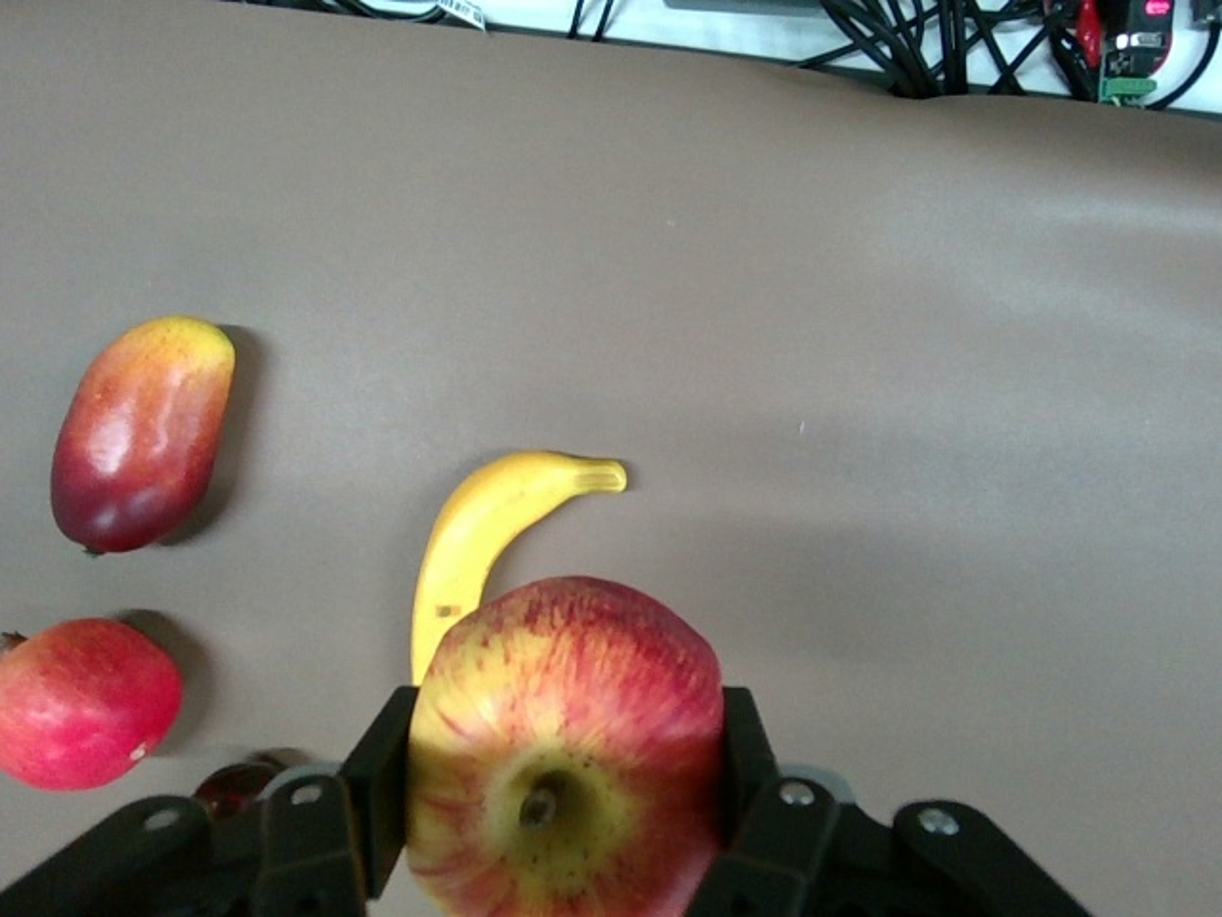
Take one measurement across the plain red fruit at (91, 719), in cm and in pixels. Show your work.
Physical span ≈ 7.8 cm
Edge pixels: (91, 618), (91, 788)
Span in the image = 788 - 618 = 170 px
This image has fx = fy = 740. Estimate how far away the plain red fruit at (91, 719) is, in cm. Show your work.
Distance from the camera = focal length * physical span / span in the image = 740 * 7.8 / 170 = 34.0 cm
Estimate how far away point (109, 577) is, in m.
0.391
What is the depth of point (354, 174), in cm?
38.6
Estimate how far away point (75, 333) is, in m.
0.385
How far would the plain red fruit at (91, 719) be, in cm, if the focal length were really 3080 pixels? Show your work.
Distance from the camera = focal length * physical span / span in the image = 3080 * 7.8 / 170 = 141.3 cm
